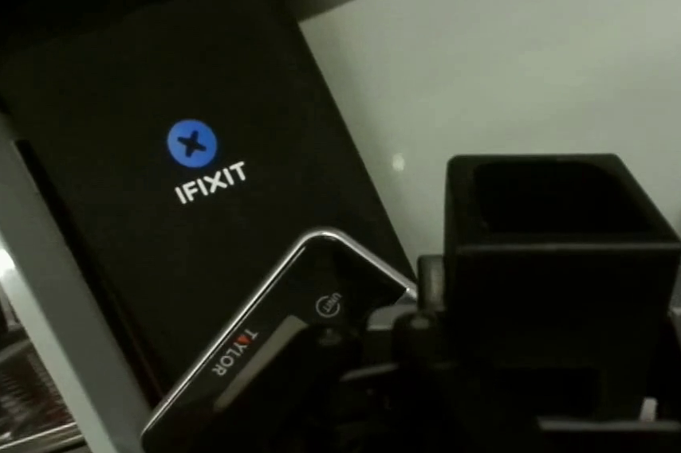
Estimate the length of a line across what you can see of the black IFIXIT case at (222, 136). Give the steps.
Actual size ≈ 14.2 cm
Endpoints: (55, 215), (327, 88)
Apparent size = √((327 - 55)² + (215 - 88)²) = 300 px
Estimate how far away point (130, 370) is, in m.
0.29
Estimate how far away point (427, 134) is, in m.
0.28
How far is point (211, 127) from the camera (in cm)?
25.4
